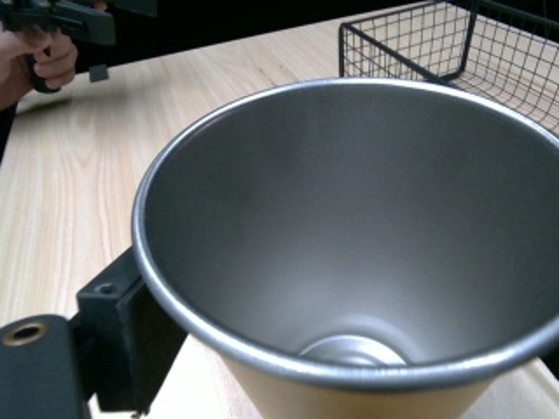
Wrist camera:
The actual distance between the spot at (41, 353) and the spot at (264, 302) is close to 6.5 cm.
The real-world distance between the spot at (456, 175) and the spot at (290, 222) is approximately 4.8 cm.
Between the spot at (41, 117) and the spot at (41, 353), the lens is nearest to the spot at (41, 353).
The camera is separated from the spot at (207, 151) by 8.9 cm.
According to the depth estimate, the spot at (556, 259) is 6.6 cm from the camera.
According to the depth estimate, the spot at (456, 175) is 9.3 cm from the camera.
